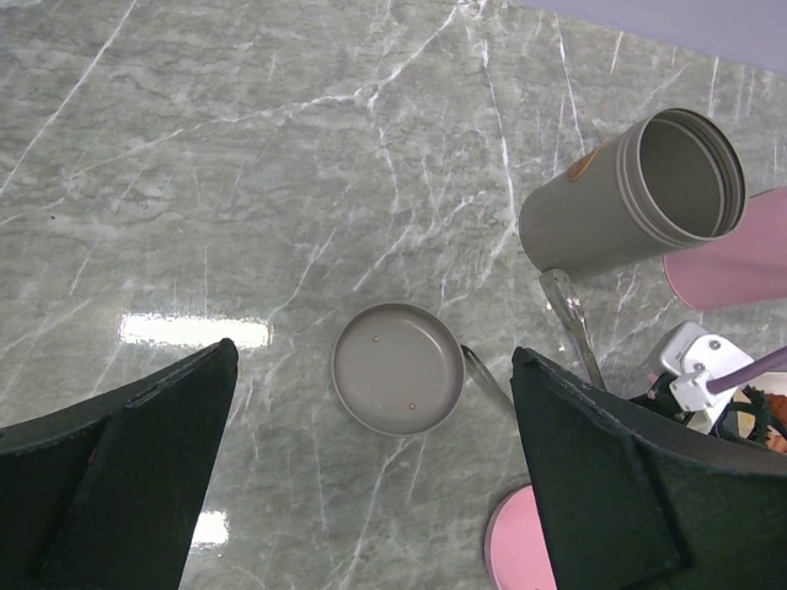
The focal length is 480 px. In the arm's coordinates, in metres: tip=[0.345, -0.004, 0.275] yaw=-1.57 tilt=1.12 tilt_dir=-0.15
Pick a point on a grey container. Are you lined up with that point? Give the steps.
Grey container: pixel (588, 218)
Spot straight below the gripper: (289, 383)
Gap right in the picture ≈ 0.221 m
Gap up in the picture ≈ 0.134 m
Picture right, in the arm's axes = (cos(yaw), sin(yaw)) = (cos(-1.57), sin(-1.57)) = (0.001, -1.000)
Picture up, in the arm's axes = (-sin(yaw), cos(yaw)) = (1.000, 0.001)
Move = gap right × picture right + gap up × picture up = 0.221 × (0.001, -1.000) + 0.134 × (1.000, 0.001) = (0.134, -0.221) m
Goal = tip + move = (0.345, -0.004) + (0.134, -0.221) = (0.479, -0.225) m
Length of the move = √(0.134² + (-0.221)²) = 0.258 m
Lined up (within 0.02 m)? 0.258 ≥ 0.02, so no
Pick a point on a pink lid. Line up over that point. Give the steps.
Pink lid: pixel (518, 558)
Spot straight below the gripper: (289, 383)
Gap right in the picture ≈ 0.202 m
Gap up in the picture ≈ -0.146 m
Picture right, in the arm's axes = (cos(yaw), sin(yaw)) = (cos(-1.57), sin(-1.57)) = (0.001, -1.000)
Picture up, in the arm's axes = (-sin(yaw), cos(yaw)) = (1.000, 0.001)
Move = gap right × picture right + gap up × picture up = 0.202 × (0.001, -1.000) + (-0.146) × (1.000, 0.001) = (-0.146, -0.202) m
Goal = tip + move = (0.345, -0.004) + (-0.146, -0.202) = (0.199, -0.206) m
Length of the move = √((-0.146)² + (-0.202)²) = 0.249 m
Lined up to begin with (within 0.02 m)? 0.249 ≥ 0.02, so no
